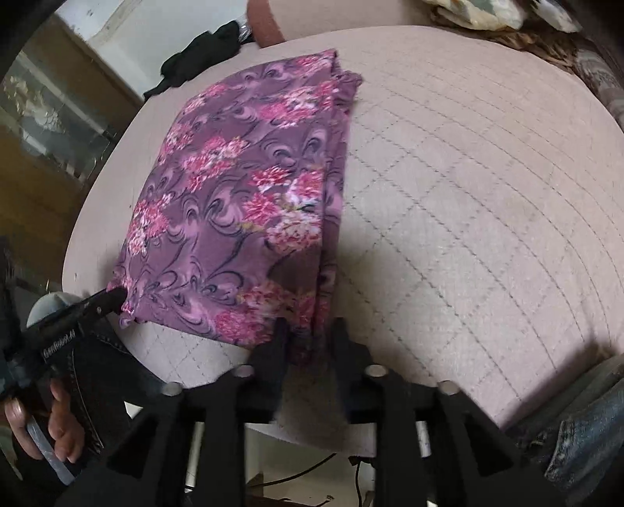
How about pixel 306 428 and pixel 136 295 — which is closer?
pixel 306 428

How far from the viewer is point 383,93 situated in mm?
194

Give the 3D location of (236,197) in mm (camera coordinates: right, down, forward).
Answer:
(-49, -41, 150)

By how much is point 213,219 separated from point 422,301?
0.139 meters

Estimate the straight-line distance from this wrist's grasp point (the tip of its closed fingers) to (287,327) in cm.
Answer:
2.2

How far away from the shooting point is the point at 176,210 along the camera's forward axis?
0.561 ft

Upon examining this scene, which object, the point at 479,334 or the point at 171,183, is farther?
the point at 171,183

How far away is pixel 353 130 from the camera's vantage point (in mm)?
181

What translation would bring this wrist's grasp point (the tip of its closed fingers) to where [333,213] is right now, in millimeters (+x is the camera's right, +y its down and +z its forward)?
(13, -64, 10)

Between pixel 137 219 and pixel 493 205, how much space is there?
308mm

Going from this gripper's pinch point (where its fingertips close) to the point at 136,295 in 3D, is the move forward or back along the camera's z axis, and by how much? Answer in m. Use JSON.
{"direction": "forward", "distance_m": 0.035}

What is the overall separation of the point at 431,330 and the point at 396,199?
0.084 meters

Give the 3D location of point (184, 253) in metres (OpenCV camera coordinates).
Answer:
(-0.088, -0.004, 0.151)

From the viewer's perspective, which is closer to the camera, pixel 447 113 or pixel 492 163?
pixel 492 163

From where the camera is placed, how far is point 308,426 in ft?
0.363

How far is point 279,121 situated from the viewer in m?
0.170

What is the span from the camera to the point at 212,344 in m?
0.146

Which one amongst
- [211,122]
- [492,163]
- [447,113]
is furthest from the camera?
[211,122]

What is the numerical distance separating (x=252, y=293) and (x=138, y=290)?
0.400ft

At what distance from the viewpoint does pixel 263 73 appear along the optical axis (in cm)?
20.3

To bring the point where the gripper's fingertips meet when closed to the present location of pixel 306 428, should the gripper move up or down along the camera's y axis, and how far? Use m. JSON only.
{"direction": "down", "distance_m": 0.059}

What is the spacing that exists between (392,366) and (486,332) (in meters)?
0.056

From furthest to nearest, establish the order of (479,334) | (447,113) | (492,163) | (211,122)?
(211,122) > (447,113) > (492,163) > (479,334)

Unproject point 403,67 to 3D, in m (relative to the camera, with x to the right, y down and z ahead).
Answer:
(0.118, -0.242, 0.210)

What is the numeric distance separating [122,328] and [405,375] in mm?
266

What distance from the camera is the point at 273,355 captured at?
0.091 metres

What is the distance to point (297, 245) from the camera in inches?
5.03
